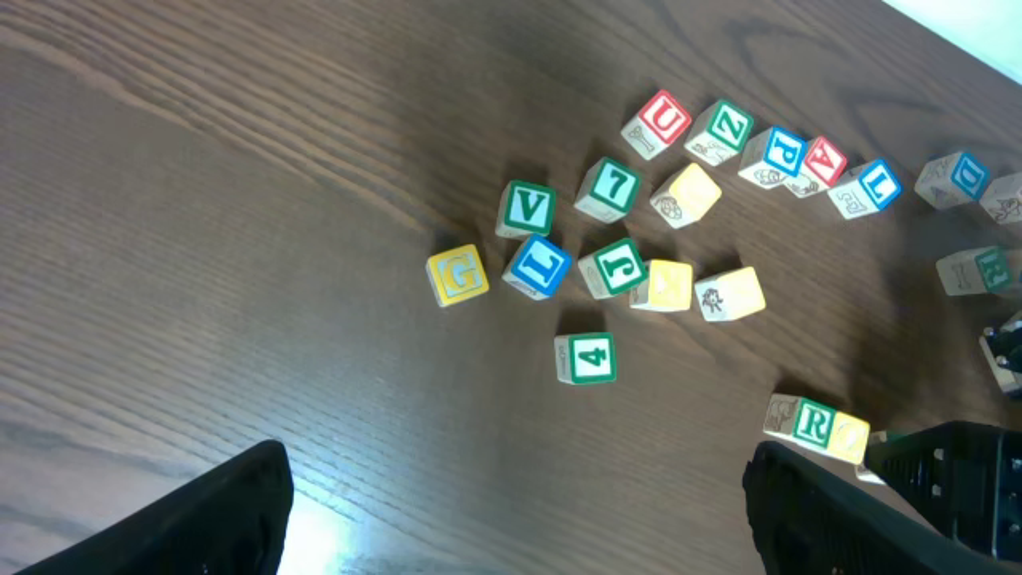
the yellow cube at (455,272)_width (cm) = 3.1
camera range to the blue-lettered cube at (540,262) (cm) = 32.2
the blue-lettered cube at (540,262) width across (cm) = 3.3
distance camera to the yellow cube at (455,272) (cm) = 31.1
